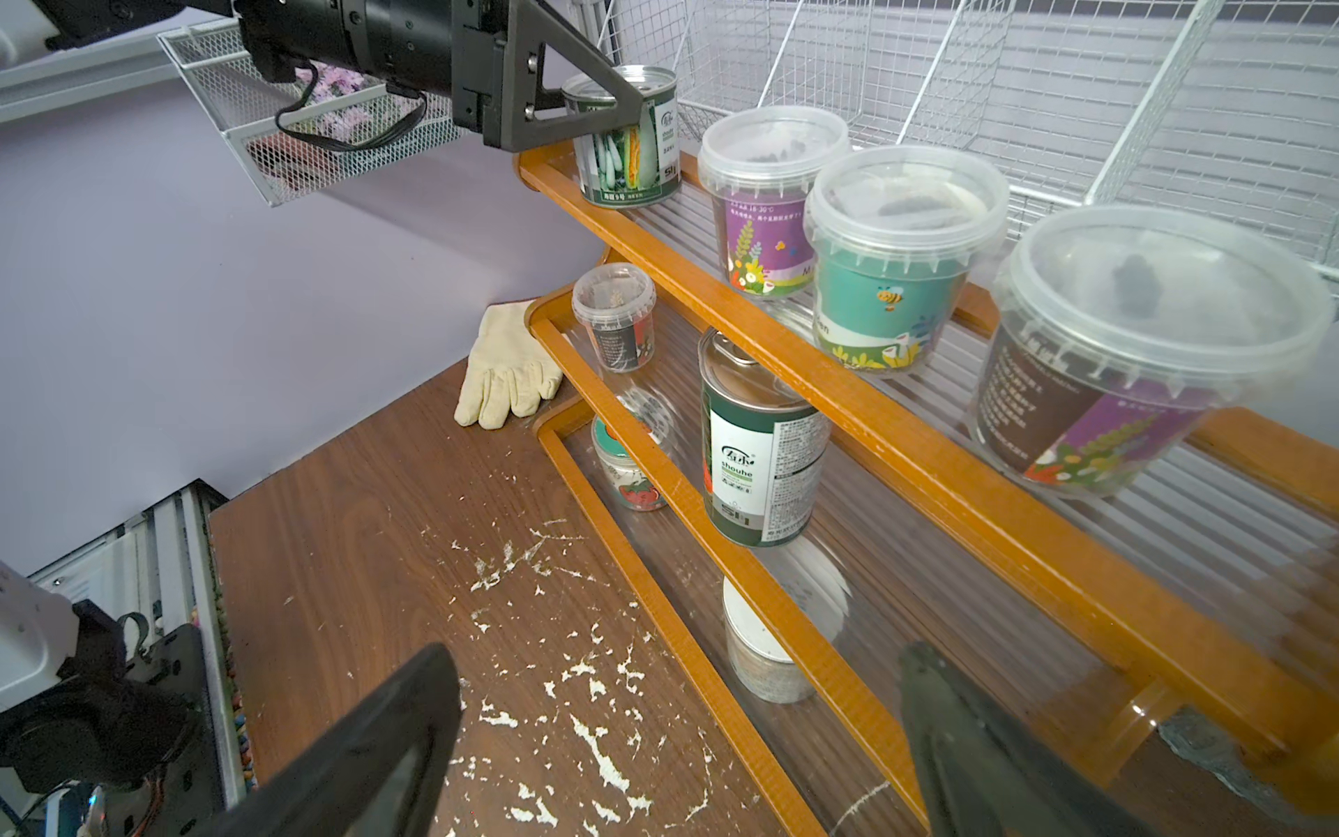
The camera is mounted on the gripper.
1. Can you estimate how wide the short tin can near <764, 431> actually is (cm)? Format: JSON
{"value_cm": 6.5}
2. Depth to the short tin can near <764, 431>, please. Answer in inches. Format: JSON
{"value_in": 8.8}
